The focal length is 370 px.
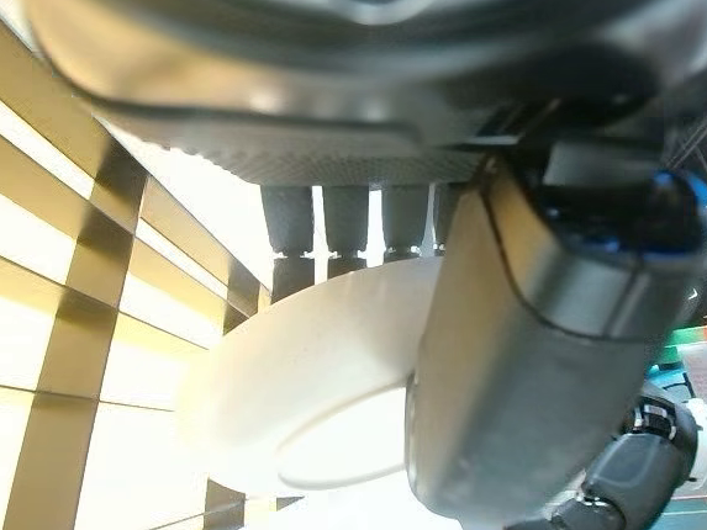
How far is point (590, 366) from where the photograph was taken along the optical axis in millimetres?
51

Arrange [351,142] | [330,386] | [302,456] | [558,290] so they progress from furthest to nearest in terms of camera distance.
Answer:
[302,456], [330,386], [351,142], [558,290]

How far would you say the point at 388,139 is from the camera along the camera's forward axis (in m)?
0.063

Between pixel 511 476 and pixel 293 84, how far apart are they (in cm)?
8.1

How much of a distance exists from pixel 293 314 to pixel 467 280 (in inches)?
2.17

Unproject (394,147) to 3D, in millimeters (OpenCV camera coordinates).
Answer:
(7, -20, 65)

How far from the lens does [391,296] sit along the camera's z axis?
0.311 feet

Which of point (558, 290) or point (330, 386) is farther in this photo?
point (330, 386)

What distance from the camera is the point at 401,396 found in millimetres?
108

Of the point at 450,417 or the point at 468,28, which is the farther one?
the point at 450,417

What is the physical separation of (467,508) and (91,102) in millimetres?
111

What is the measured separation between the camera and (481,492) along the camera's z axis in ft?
0.261

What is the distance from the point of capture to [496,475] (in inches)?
2.91

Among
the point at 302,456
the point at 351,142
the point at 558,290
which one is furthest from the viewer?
the point at 302,456

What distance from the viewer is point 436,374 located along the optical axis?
7.6cm

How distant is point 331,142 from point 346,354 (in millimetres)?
53

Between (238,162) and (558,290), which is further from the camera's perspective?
(238,162)

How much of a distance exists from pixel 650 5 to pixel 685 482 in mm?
326

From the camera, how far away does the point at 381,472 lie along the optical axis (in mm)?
152

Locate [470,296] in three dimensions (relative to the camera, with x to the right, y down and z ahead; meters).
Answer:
(0.019, 0.005, 0.061)

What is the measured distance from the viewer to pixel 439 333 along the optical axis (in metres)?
0.073

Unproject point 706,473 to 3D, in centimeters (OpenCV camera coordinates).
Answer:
(24.2, 14.3, 23.1)

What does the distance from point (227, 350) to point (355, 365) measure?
4.1cm
